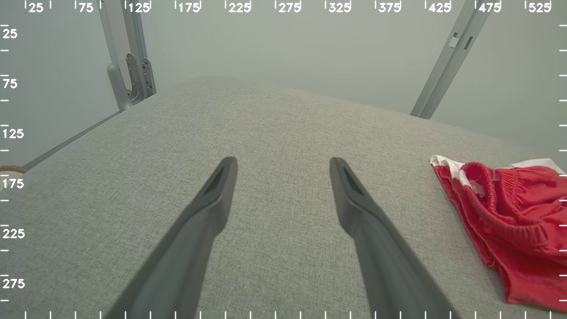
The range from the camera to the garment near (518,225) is 7.1 inches.
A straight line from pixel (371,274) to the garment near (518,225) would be 7.7 inches long.
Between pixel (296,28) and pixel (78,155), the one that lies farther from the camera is pixel (296,28).
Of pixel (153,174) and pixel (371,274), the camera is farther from pixel (153,174).
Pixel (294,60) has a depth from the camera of 26.6 inches.
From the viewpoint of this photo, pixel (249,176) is 9.2 inches away.
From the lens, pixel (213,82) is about 16.0 inches away.
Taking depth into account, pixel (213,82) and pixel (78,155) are 9.4 inches apart.
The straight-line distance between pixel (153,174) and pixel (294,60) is 22.5 inches.
